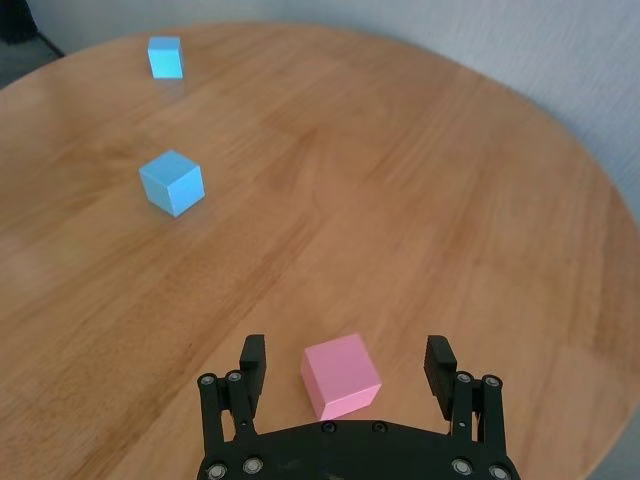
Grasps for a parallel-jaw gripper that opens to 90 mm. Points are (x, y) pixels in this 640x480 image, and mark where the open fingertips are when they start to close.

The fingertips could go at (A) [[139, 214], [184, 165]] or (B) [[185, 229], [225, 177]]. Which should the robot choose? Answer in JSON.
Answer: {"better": "A", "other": "slips"}

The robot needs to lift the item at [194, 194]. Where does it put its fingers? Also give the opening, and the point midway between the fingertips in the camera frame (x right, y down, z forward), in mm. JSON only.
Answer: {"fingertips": [[124, 207], [222, 179]], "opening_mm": 75, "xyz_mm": [-109, -38, 298]}

